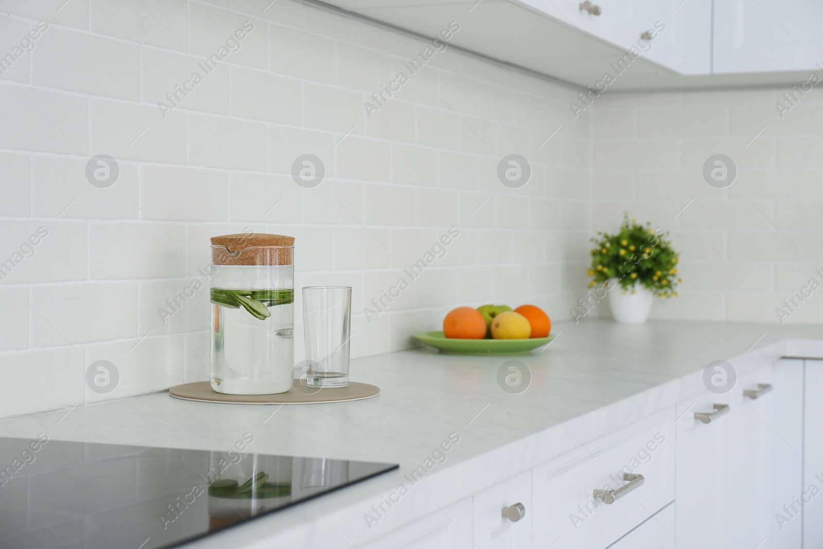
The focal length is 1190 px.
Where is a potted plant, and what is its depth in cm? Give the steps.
Location: (633, 269)
Edges: (627, 215), (637, 322)
Apparent size = √((637 - 627)² + (322 - 215)²) = 107 px
Actual size ≈ 26.8 cm
Distance from the camera = focal length × actual size / apparent size = 1190 × 26.8 / 107 = 298.1 cm
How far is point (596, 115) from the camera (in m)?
3.180
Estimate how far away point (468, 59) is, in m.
2.607
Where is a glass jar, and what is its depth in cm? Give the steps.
Location: (252, 314)
Edges: (252, 392), (253, 233)
Apparent size = √((253 - 252)² + (392 - 233)²) = 159 px
Actual size ≈ 24.2 cm
Distance from the camera = focal length × actual size / apparent size = 1190 × 24.2 / 159 = 181.1 cm
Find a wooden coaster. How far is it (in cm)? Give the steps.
Location: (279, 397)
Edges: (171, 394), (379, 392)
Apparent size = √((379 - 171)² + (394 - 392)²) = 208 px
Actual size ≈ 31.9 cm
Distance from the camera = focal length × actual size / apparent size = 1190 × 31.9 / 208 = 182.5 cm
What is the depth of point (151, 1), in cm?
184.7
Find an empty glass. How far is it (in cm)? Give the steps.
Location: (327, 334)
Edges: (327, 285), (327, 386)
Apparent size = 386 - 285 = 101 px
Actual size ≈ 15.9 cm
Distance from the camera = focal length × actual size / apparent size = 1190 × 15.9 / 101 = 187.3 cm
